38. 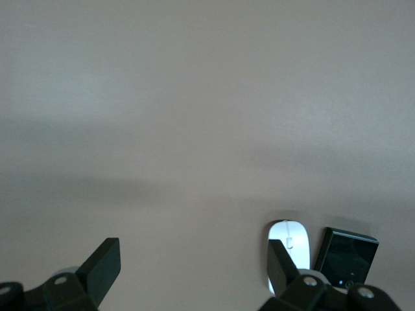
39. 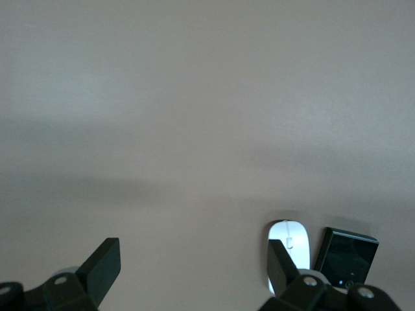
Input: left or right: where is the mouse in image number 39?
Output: right
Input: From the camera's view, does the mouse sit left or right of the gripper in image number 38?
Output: right
